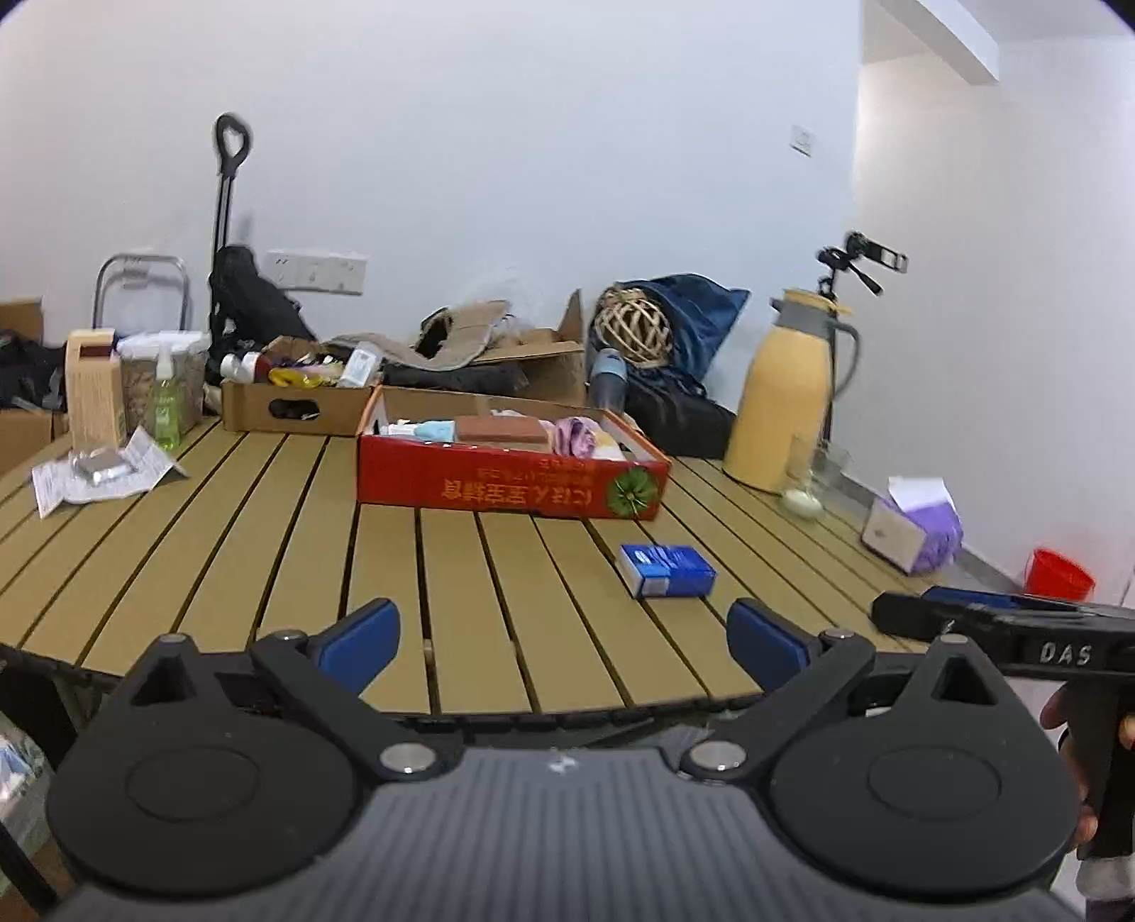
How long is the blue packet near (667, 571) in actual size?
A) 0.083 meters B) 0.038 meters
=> A
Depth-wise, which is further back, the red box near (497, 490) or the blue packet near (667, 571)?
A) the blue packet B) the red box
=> B
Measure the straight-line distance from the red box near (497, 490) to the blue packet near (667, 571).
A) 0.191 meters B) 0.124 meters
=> A
